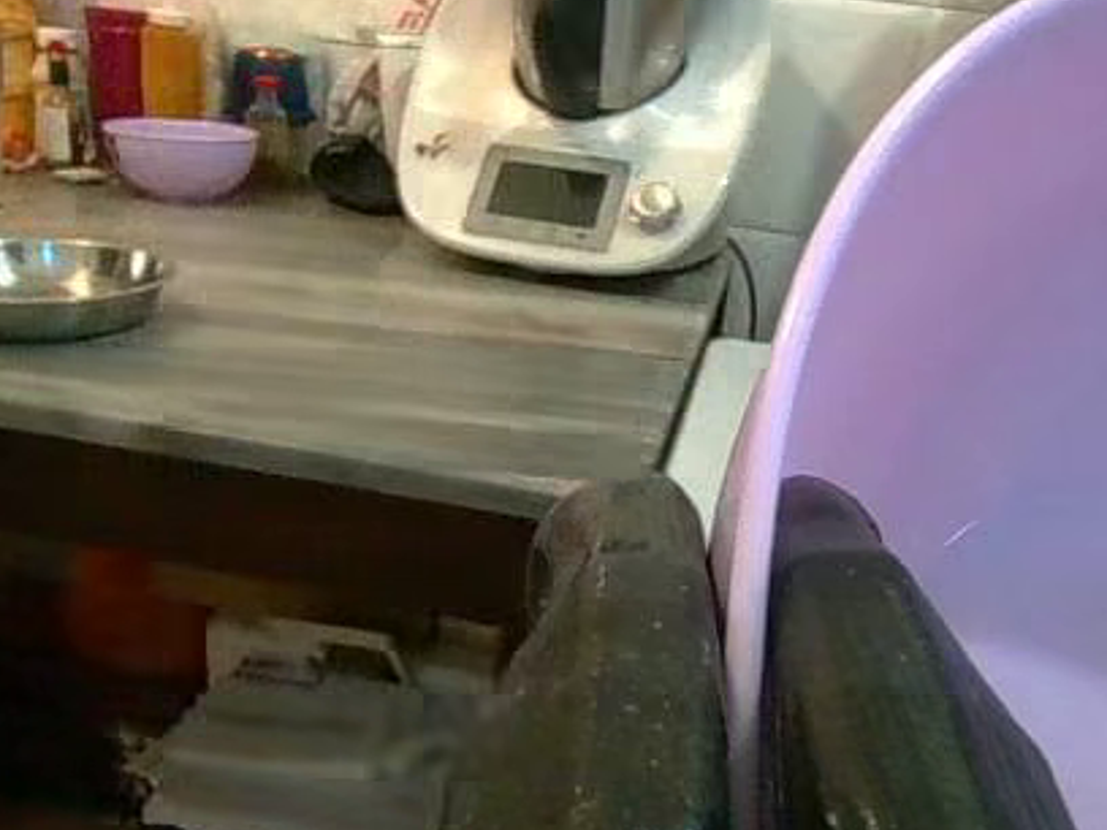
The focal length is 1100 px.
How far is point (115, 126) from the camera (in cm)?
102.3
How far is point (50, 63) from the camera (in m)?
1.078
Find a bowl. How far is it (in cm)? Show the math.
Pixel: (172, 158)
Edges: (116, 157), (252, 163)
Span in the image = sqrt((252 - 116)**2 + (163 - 157)**2) = 136 px
Real span ~ 11.6 cm
Distance from the camera = focal length * real span / span in the image = 1100 * 11.6 / 136 = 93.8 cm
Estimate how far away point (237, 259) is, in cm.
84.2
